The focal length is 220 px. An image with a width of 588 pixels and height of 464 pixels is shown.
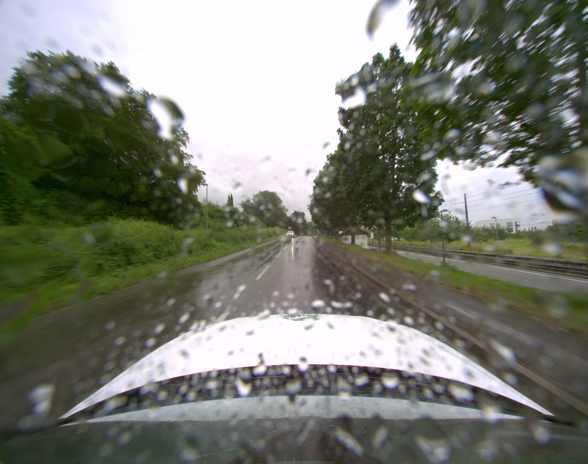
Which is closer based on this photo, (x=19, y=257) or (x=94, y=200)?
(x=19, y=257)

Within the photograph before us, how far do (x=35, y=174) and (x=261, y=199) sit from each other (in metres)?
62.2

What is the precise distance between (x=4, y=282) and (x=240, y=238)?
17849mm

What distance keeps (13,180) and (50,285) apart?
893cm

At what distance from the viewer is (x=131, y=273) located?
22.1 ft

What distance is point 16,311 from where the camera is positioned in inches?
157

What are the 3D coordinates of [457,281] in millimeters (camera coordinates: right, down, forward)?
(3862, 1229, 5328)

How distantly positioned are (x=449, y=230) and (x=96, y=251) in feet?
173

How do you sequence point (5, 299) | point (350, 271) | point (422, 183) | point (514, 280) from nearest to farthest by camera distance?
point (5, 299) < point (350, 271) < point (514, 280) < point (422, 183)

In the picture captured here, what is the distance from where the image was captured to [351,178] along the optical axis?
13.6m

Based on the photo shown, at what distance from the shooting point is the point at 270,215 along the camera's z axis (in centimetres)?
7050

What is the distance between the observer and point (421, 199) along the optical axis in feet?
40.4

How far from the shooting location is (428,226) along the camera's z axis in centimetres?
4774

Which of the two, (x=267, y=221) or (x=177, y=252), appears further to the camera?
(x=267, y=221)

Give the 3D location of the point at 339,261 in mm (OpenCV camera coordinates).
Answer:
(2059, 1550, 11068)

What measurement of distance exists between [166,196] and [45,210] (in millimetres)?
10096

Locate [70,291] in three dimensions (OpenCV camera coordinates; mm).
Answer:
(-5186, 1366, 5023)

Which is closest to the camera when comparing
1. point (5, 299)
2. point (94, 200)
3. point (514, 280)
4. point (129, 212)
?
point (5, 299)

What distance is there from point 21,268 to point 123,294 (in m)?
1.95

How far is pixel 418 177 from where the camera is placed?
11.7 m

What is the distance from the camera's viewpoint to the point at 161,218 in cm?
2388

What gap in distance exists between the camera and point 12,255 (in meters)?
4.65
